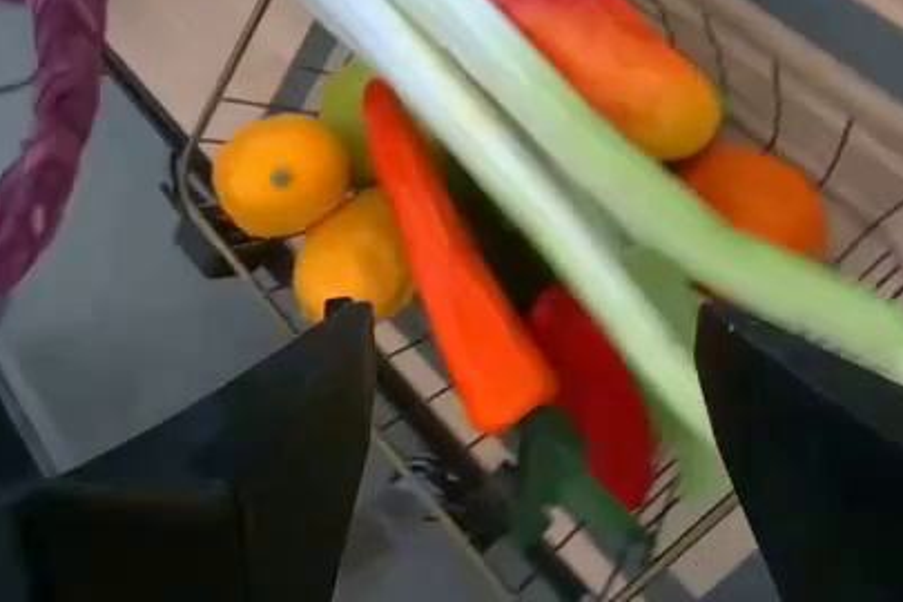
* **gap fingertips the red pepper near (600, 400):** 186 millimeters
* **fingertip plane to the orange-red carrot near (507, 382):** 129 millimeters
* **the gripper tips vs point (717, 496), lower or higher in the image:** higher
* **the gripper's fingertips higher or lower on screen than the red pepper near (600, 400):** higher
